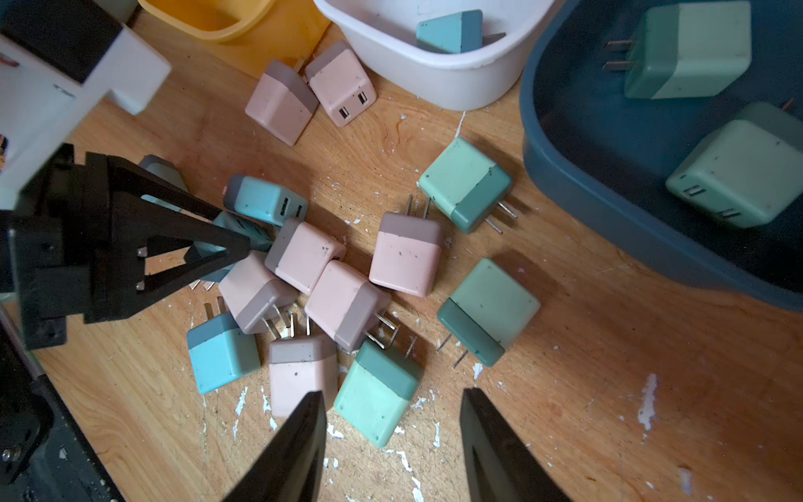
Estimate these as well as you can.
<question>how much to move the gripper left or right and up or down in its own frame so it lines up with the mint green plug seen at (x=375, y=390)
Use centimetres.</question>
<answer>1.1 left; 6.2 down</answer>
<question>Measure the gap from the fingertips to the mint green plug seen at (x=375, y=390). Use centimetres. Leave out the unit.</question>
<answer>8.2</answer>
